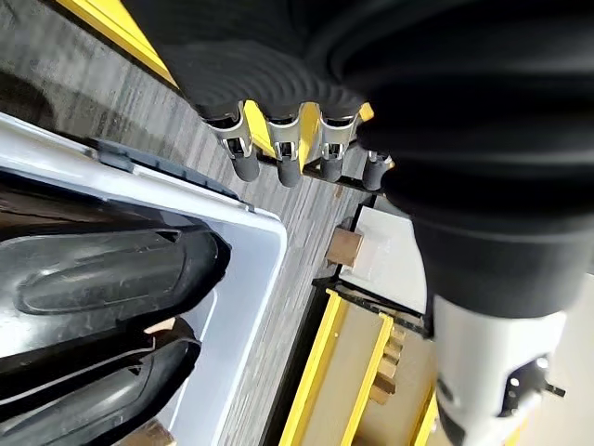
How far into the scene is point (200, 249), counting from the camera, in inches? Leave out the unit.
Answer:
14.1
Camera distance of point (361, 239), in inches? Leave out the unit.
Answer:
60.6
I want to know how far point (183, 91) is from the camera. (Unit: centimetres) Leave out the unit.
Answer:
9.3
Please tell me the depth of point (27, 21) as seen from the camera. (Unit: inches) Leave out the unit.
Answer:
15.2
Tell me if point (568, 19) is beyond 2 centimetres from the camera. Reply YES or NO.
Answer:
YES
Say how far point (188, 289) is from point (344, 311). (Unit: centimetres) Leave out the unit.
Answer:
125.2
